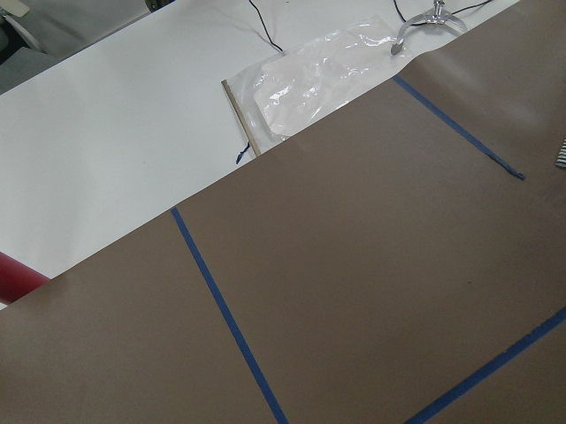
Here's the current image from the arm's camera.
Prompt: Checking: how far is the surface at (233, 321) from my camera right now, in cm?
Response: About 49.9 cm.

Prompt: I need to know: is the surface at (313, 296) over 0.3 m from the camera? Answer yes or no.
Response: yes

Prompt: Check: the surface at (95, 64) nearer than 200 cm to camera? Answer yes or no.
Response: yes

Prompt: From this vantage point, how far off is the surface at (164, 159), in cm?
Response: Depth: 80.4 cm.

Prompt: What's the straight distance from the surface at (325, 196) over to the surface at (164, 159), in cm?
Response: I'd say 38.6 cm.

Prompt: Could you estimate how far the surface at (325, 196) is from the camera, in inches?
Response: I'd say 22.2 in.

